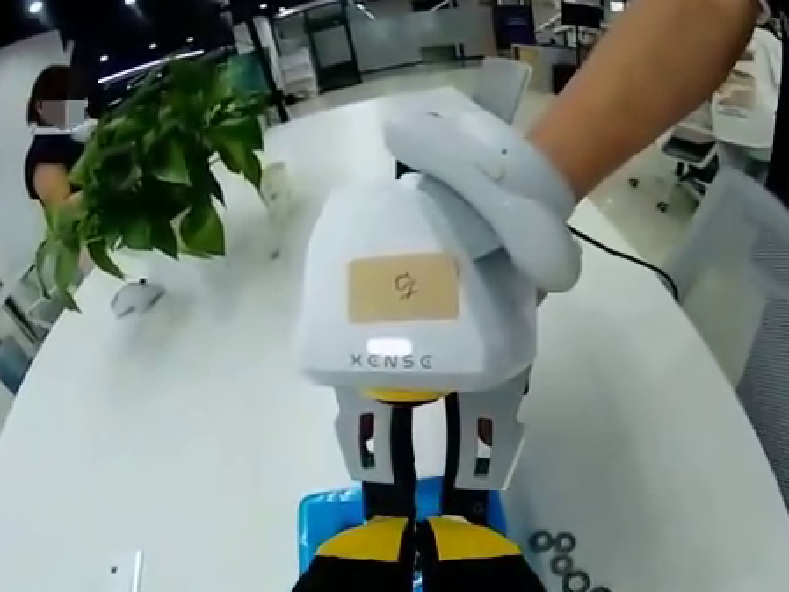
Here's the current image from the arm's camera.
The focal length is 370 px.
1. Which side of the washer at (577, 582), right or left as the camera sees it, would you poke so that it slides closer to the potted plant?
A) left B) right
B)
2. Suppose the potted plant stays put and the washer at (577, 582) is blown away from it. Would the washer at (577, 582) drift to the right in the photo?
A) yes B) no
A)
3. Which is nearer to bumping into the top border of the picture: the washer at (577, 582) or the potted plant?
A) the washer B) the potted plant
B)
4. If the photo were a map with north at the top, would the washer at (577, 582) be south of the potted plant?
A) yes B) no
A)
5. Raising the minimum range of a depth filter until one of the washer at (577, 582) or the potted plant is dropped, which goes first?
A) the potted plant B) the washer
B)
